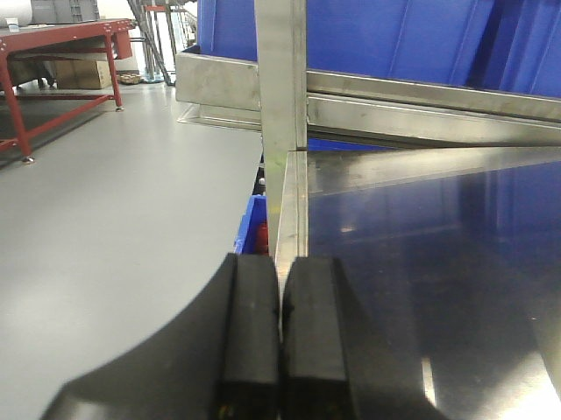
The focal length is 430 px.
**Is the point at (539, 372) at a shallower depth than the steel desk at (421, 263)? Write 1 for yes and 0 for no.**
1

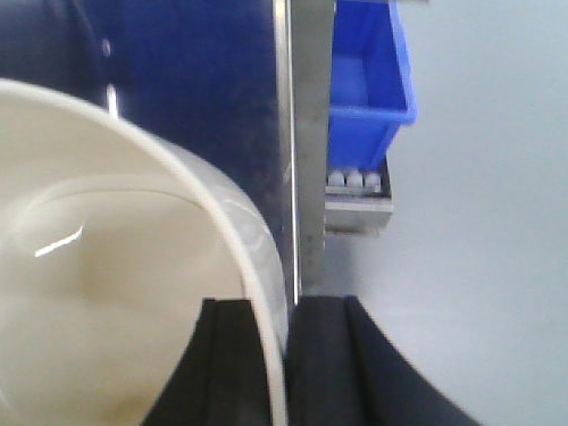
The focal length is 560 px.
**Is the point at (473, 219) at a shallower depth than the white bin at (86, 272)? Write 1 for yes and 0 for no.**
0

